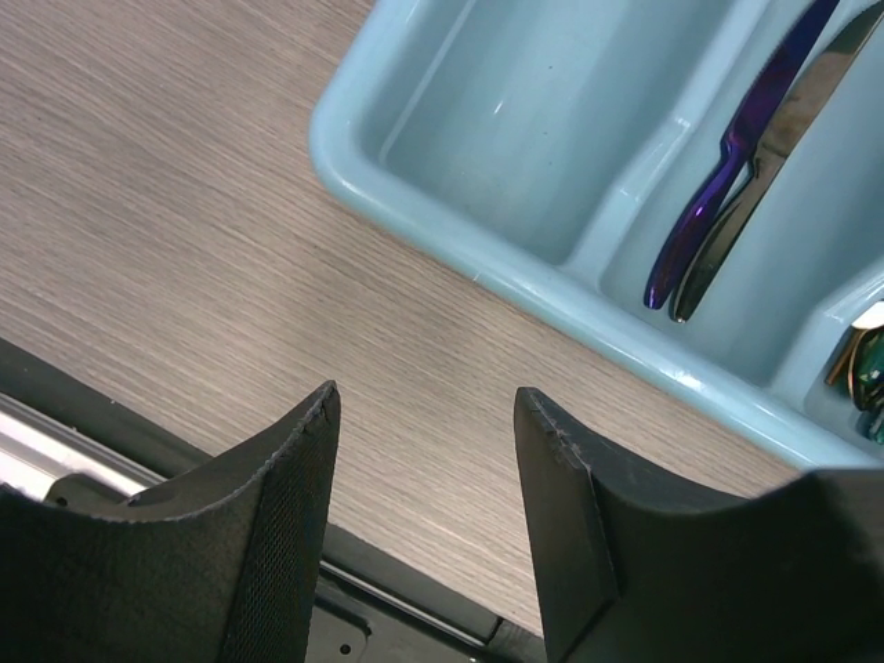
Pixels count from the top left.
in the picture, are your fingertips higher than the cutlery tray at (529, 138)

No.

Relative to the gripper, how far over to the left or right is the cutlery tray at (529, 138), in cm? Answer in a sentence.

The off-center distance of the cutlery tray at (529, 138) from the gripper centerline is 5.3 cm right.

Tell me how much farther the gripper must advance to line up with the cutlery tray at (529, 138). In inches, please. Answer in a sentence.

The along-axis distance from the fingertips to the cutlery tray at (529, 138) works out to 7.7 in.

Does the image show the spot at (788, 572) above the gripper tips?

No.

